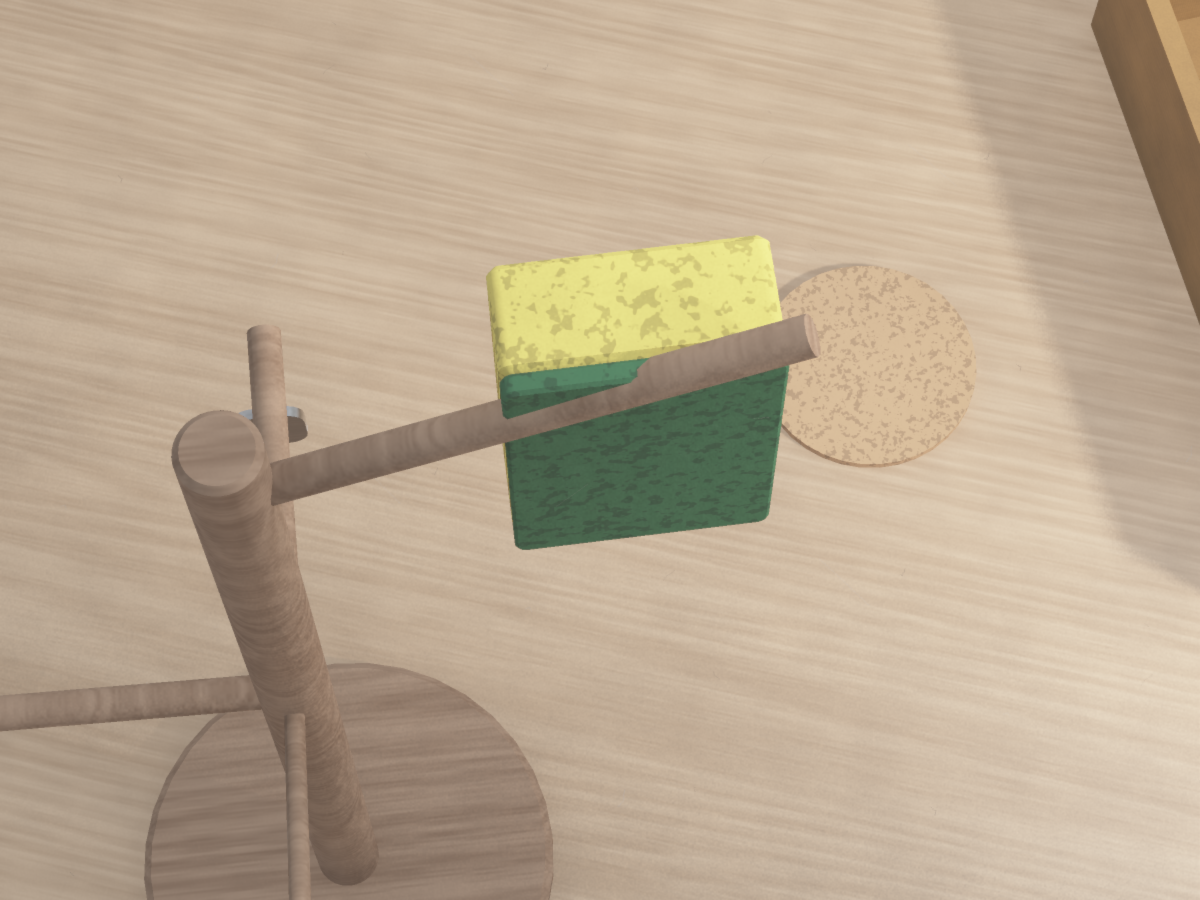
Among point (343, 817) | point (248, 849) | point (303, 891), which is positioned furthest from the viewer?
point (248, 849)

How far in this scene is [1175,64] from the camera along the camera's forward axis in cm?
114.2

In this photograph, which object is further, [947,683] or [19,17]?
[19,17]

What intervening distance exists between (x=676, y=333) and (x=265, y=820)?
0.452 metres

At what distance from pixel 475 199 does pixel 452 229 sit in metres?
0.017

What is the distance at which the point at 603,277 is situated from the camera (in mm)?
698

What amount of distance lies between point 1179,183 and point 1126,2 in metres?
0.081

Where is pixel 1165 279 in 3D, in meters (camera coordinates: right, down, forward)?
(0.238, -0.072, 1.188)

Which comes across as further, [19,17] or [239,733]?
[19,17]

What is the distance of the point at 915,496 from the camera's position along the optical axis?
1.151 m

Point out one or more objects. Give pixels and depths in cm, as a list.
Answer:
- sponge (603,347): 69.1 cm

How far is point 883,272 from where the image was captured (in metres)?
1.185

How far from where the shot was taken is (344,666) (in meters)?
1.109

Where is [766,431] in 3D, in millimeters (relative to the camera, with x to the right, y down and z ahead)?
(43, -5, 729)

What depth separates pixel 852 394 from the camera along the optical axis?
3.817 ft

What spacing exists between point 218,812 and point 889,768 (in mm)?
261

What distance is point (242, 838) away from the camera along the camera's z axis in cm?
108.2

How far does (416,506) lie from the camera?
3.768 ft
